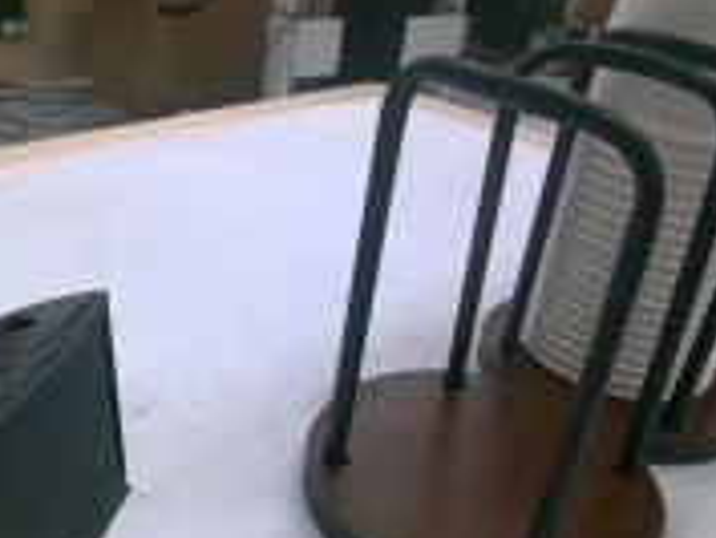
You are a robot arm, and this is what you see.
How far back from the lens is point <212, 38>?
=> 2738 millimetres
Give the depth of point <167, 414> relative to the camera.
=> 283 millimetres
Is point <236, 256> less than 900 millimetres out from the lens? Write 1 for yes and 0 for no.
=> 1
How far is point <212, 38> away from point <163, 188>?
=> 2392 millimetres
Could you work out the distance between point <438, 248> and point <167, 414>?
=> 198 millimetres
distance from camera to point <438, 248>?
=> 443 millimetres
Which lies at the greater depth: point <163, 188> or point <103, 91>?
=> point <103, 91>
